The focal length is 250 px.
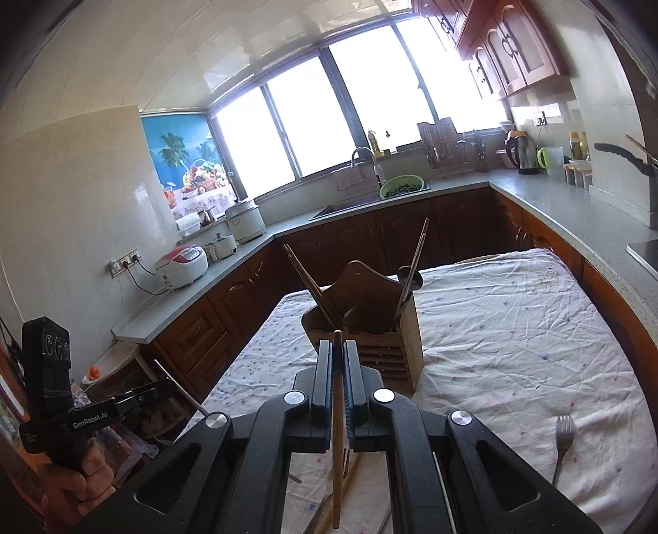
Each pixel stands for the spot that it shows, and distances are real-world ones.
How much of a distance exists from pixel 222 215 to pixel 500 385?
230.2 cm

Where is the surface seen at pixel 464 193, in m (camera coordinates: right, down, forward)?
(0.707, -0.484, 1.196)

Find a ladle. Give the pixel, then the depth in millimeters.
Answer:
(409,279), 290 millimeters

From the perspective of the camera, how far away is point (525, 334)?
1.058 ft

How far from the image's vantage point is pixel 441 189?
1.237m

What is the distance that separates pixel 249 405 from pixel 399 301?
1.079 ft

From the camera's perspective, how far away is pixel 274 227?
2.017 m

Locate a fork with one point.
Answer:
(562, 440)

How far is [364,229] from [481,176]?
2.711 feet

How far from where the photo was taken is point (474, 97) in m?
1.332

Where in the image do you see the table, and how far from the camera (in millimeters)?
(514, 329), 343 millimeters

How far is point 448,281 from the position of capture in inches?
21.52

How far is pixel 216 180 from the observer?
2.156 meters

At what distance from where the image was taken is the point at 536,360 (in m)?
0.271

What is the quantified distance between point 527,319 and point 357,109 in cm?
208.7

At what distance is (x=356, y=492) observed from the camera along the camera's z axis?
0.221 meters

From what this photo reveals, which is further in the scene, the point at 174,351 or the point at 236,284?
the point at 236,284

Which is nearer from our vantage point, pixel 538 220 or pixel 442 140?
pixel 538 220

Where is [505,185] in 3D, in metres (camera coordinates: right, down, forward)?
(0.805, -0.455, 0.935)

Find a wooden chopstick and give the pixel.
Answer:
(337, 415)

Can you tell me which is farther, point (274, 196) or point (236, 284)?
point (274, 196)
